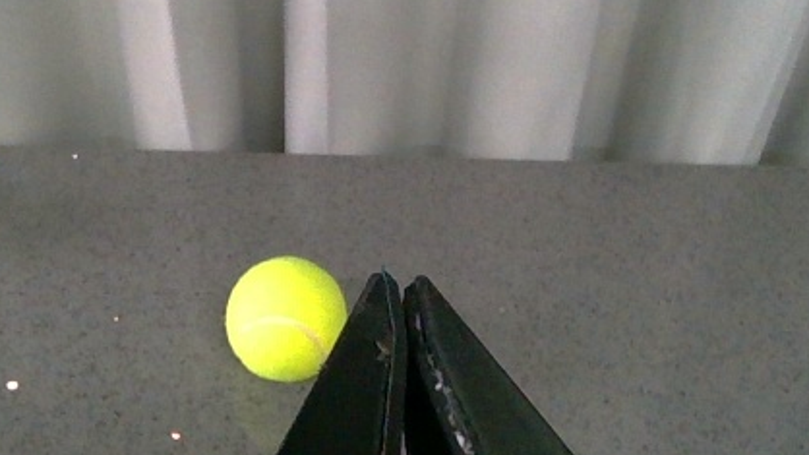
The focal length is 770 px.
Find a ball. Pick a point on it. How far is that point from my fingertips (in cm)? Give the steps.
Where the fingertips would meet: pixel (380, 296), depth ~ 10.0 cm
Ball: pixel (287, 312), depth ~ 41.1 cm
Forward = object depth - fingertip depth = 41.1 - 10.0 = 31.1 cm
Right of the fingertips ~ -2.5 cm
Down from the fingertips ~ 7.8 cm
Straight-line distance = sqrt(forward**2 + right**2 + down**2) = sqrt(31.1**2 + (-2.5)**2 + 7.8**2) = 32.2 cm
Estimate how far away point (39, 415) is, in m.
0.42
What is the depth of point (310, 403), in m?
0.07
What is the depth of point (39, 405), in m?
0.43
